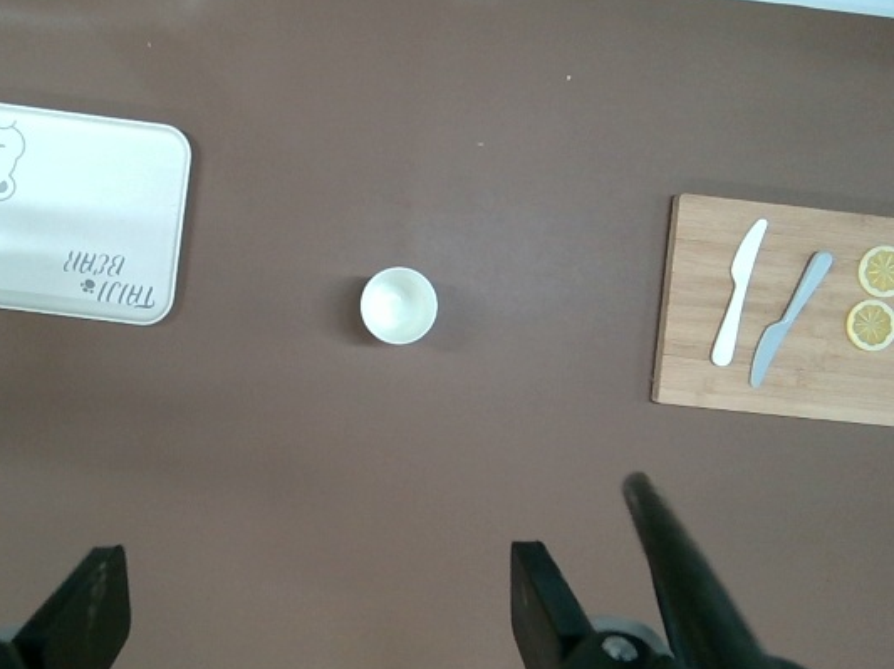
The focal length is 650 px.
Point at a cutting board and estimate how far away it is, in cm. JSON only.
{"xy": [821, 379], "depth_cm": 73.8}
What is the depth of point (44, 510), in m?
0.719
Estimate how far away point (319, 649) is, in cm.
73.2
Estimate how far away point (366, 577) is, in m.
0.733
